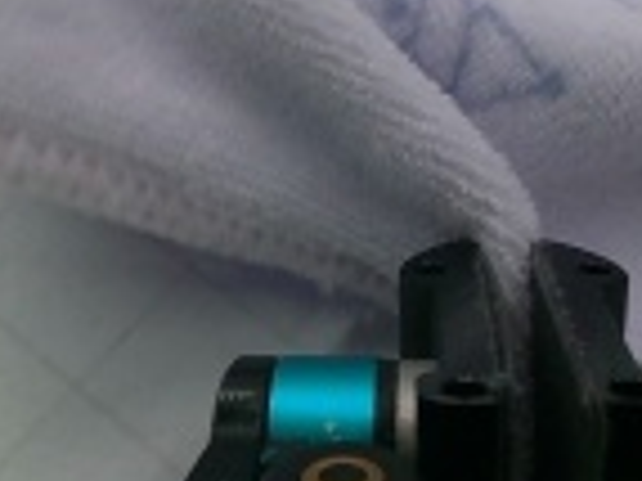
### Camera-to-spot at pixel (298, 406) range?
(1) 8.1 cm (2) 13.7 cm
1

### Check: the towel at (199, 56) nearer than 4.5 cm to camera?
(1) Yes (2) No
2

### If I'm looking through this camera, how far away is the spot at pixel (442, 159)?
(1) 9.8 cm (2) 3.9 cm (3) 15.5 cm (4) 6.2 cm
1

